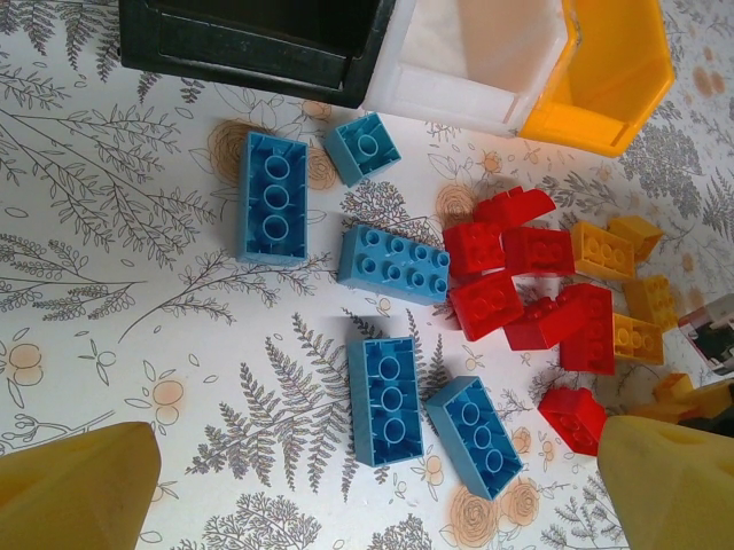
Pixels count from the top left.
<question>Please report the distance between the lens and point (82, 519).</question>
<answer>~0.071m</answer>
<question>Does point (718, 222) sit beyond the 0.9m mark from the camera? (yes/no)</question>
<answer>no</answer>
<question>If I'm looking through this camera, how far away is point (43, 86)?</question>
<answer>~0.203m</answer>
<question>Taking depth into account, what's the distance between point (718, 222) and point (82, 519)?</question>
<answer>~0.609m</answer>
<question>Is point (463, 507) farther from the camera than point (599, 148), or is it the other way around?</question>
<answer>point (599, 148)</answer>
